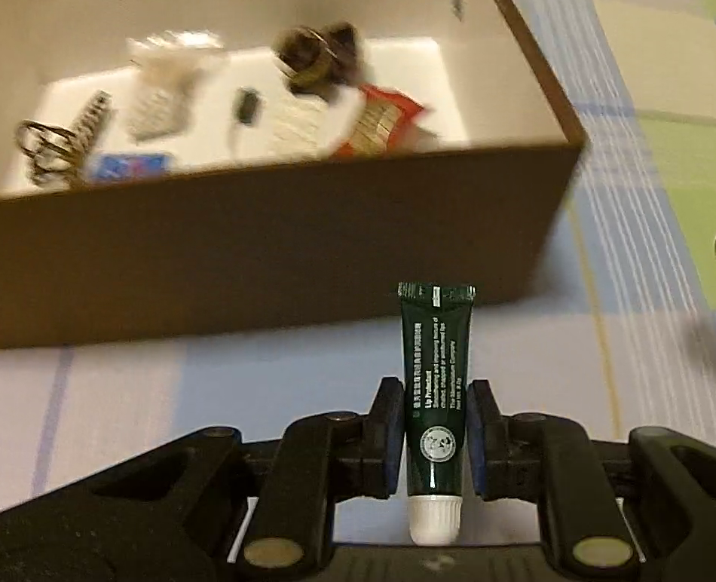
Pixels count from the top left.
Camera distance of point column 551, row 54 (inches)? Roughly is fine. about 16 inches
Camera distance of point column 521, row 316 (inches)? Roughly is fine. about 11 inches
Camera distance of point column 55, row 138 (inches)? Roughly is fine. about 14 inches
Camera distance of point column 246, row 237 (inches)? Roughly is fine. about 9 inches
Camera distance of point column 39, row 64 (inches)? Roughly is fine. about 15 inches
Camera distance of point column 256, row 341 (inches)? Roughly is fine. about 11 inches
